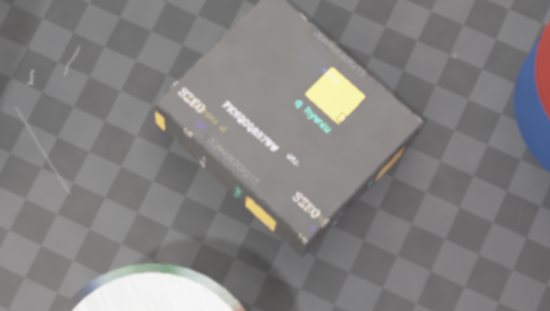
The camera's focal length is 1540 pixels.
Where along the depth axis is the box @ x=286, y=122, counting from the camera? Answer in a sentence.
The camera is 0.600 meters from the box @ x=286, y=122.
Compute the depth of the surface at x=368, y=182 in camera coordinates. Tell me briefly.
Somewhere near 0.606 meters.
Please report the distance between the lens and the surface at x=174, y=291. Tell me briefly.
Somewhere near 0.499 meters.
